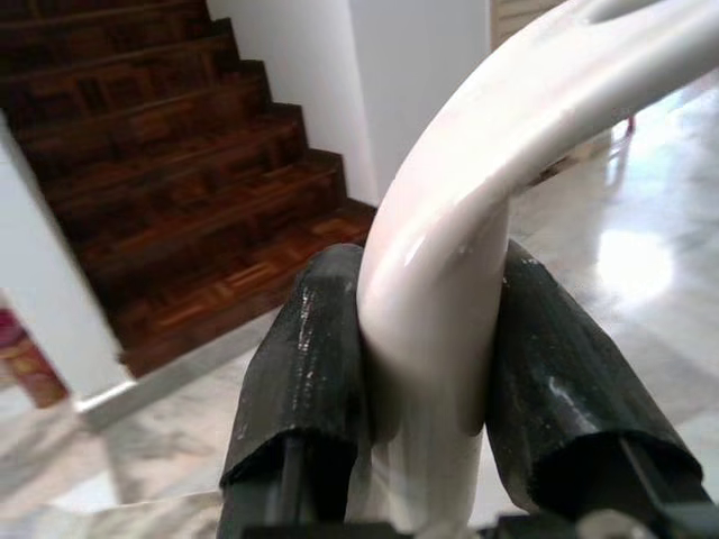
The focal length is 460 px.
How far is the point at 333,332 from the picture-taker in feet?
0.206

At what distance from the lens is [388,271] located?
0.193 feet

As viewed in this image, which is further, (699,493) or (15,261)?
(15,261)

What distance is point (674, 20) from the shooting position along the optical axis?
0.198ft

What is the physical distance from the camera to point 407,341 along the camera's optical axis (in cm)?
6.1

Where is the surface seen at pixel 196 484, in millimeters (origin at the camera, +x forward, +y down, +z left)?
(1007, 492, 365)

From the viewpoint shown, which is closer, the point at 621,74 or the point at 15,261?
the point at 621,74

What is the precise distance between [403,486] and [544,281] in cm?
4.5

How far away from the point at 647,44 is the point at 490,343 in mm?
46

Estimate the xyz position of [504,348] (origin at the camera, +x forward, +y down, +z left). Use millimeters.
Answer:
(63, 12, -20)

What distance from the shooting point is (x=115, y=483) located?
1.042 meters

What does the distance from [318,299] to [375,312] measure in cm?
1.1

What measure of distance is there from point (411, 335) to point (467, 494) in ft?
0.160

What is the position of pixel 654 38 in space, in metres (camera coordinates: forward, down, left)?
(0.061, -0.030, -0.040)

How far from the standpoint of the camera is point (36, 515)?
39.84 inches

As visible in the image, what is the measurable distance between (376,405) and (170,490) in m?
1.134

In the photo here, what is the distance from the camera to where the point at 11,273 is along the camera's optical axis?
978 mm

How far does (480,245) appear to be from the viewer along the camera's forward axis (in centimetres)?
5.6

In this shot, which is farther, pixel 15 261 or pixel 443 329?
pixel 15 261

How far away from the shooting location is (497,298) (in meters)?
0.061
